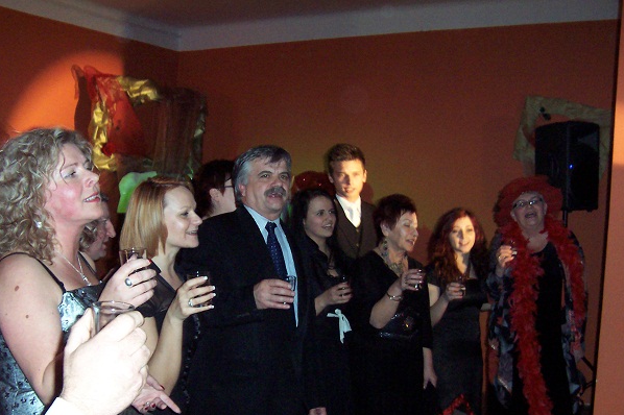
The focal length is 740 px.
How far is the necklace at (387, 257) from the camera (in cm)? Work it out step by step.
Edge pixels: (381, 243), (404, 270)
Real span ≈ 16.5 cm
Span in pixels = √((404 − 381)² + (270 − 243)²) = 35 px
Distance = focal length × real span ÷ span in pixels = 740 × 16.5 ÷ 35 = 348.9 cm
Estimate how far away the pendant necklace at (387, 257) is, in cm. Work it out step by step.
Edge pixels: (381, 243), (404, 270)
Real span ≈ 16.5 cm
Span in pixels = √((404 − 381)² + (270 − 243)²) = 35 px
Distance = focal length × real span ÷ span in pixels = 740 × 16.5 ÷ 35 = 348.9 cm
